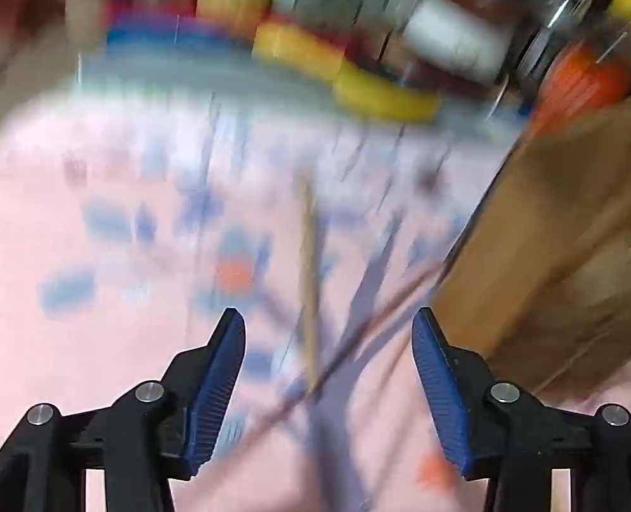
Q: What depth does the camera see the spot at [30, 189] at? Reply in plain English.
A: 25.8 centimeters from the camera.
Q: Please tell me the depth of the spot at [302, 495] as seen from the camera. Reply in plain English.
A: Estimated at 17.1 centimeters.
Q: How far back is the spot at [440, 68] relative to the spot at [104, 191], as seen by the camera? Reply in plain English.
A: Looks like 37.1 centimeters.
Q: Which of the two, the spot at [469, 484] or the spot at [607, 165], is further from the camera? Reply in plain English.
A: The spot at [469, 484] lies farther out.
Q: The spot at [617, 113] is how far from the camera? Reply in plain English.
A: Approximately 14.7 centimeters.
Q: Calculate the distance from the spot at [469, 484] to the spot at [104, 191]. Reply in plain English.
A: Just about 33.1 centimeters.
